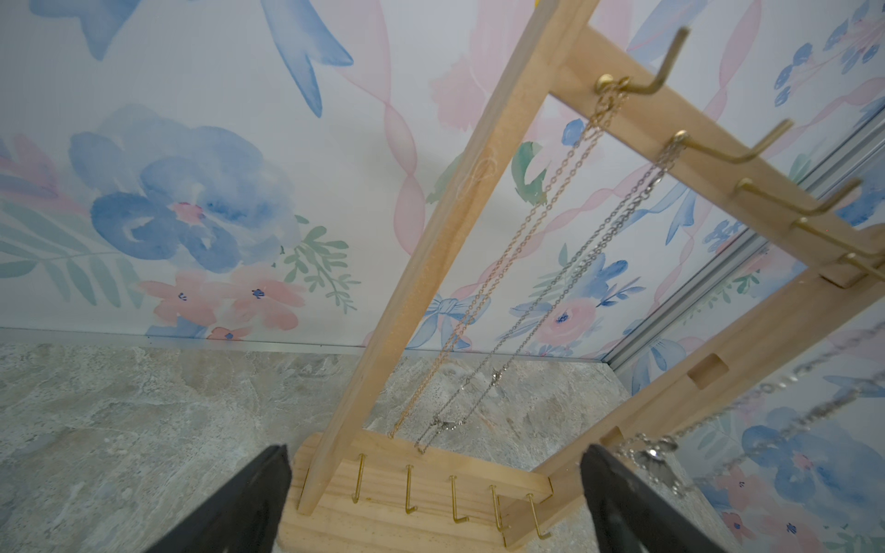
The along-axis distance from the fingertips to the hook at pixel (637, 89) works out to 6.7 cm.
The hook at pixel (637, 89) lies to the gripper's right.
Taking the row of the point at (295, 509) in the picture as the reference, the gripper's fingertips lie above it.
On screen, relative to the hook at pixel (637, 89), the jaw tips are lower.
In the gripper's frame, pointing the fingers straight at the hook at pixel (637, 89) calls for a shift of 7.3 cm right and 9.6 cm up.
